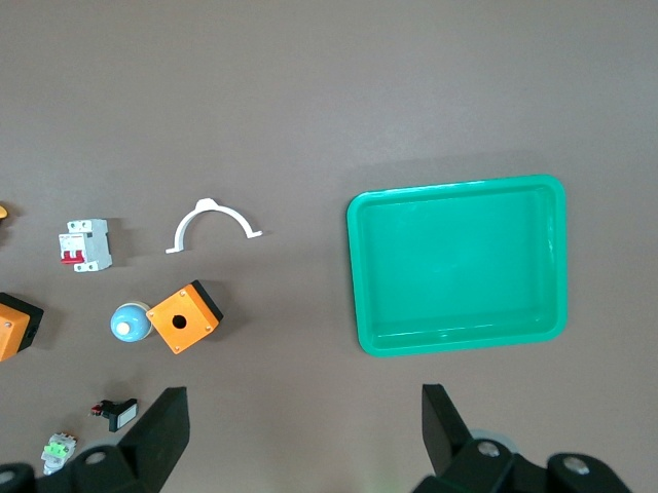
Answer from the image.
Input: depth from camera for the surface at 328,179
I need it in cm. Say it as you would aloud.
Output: sixty-two centimetres
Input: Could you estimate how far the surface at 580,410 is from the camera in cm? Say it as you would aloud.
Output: sixty-seven centimetres
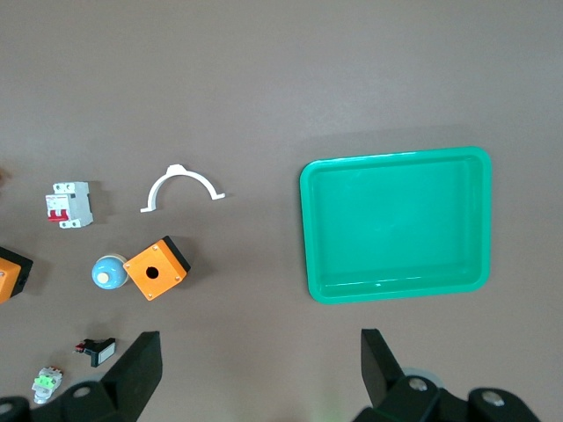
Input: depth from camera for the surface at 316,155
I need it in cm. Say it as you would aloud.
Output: sixty centimetres
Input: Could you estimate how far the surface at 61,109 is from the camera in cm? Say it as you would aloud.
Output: fifty-nine centimetres
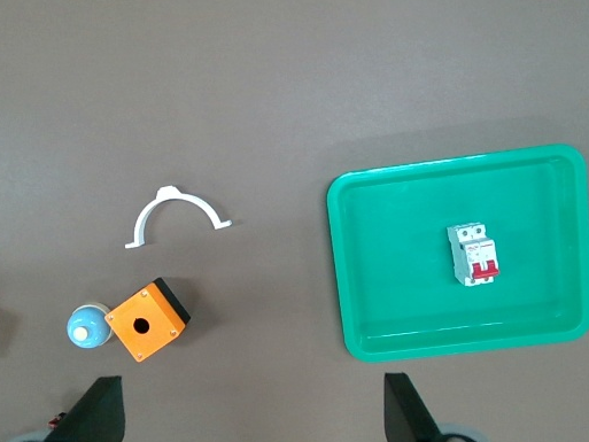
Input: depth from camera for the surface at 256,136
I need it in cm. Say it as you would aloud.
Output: sixty centimetres
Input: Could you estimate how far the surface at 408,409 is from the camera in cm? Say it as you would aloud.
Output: twelve centimetres
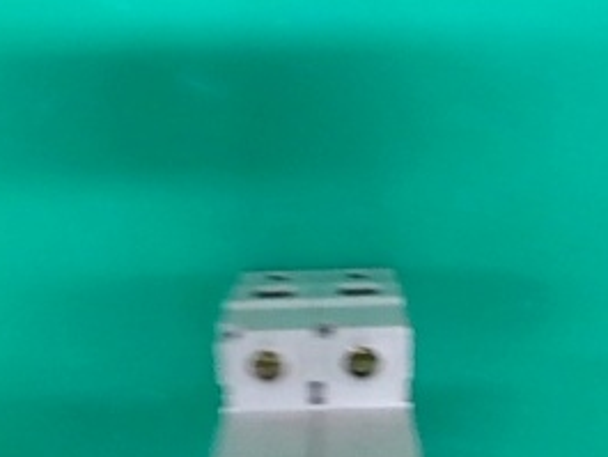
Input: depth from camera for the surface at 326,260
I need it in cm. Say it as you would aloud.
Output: twenty-one centimetres
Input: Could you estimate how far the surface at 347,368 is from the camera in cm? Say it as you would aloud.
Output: seventeen centimetres
